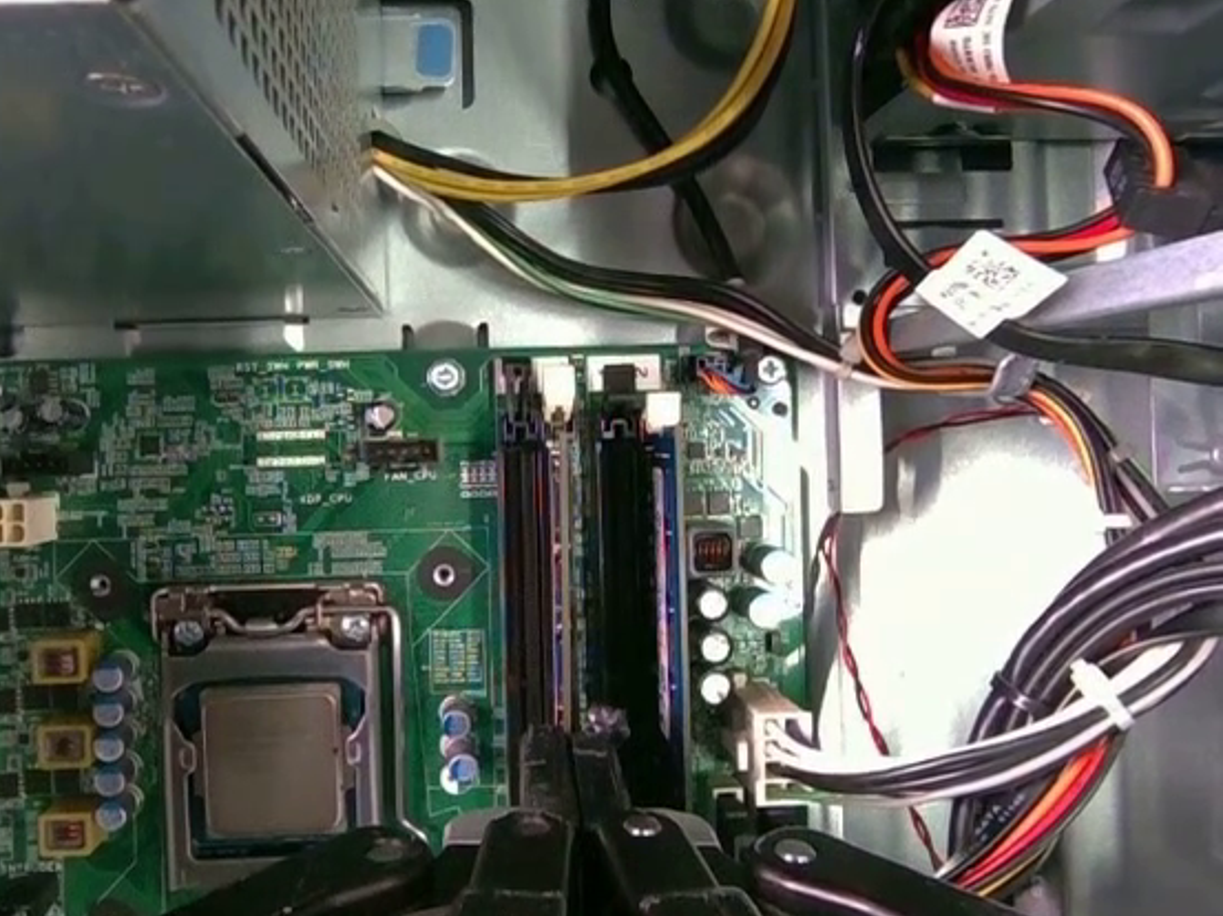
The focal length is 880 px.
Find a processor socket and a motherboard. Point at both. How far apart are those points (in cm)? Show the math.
Processor socket: at (268, 746), depth ≈ 18.6 cm
Motherboard: at (251, 481), depth ≈ 19.3 cm
Offset across the image ≈ 5.7 cm
Depth offset = 19.3 - 18.6 = 0.7 cm
Straight-line distance = √(offset across the image² + depth offset²) = √(5.7² + 0.7²) = 5.7 cm
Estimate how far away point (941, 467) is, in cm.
21.4
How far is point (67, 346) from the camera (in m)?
0.196
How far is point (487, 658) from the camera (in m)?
0.194
